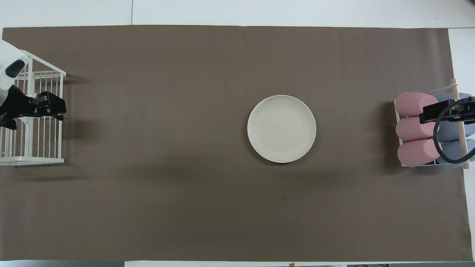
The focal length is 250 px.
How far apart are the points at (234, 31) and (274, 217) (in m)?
0.652
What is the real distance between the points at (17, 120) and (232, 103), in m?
0.623
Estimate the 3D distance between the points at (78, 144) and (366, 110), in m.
0.984
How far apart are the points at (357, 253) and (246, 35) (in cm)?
81.3
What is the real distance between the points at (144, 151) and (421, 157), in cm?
83.6
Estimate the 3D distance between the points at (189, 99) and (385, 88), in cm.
67.8
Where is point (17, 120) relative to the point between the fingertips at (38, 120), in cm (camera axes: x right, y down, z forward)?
-18.0, -0.7, 15.6
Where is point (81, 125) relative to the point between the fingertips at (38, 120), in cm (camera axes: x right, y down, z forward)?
-9.5, 0.3, 30.6
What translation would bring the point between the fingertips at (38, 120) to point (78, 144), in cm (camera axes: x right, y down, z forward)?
-10.0, 6.5, 29.8
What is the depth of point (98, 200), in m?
0.829
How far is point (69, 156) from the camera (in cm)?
84.5
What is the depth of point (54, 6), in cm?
92.2
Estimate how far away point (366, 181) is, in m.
0.842
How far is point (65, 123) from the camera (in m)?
0.860
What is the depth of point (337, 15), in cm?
91.0
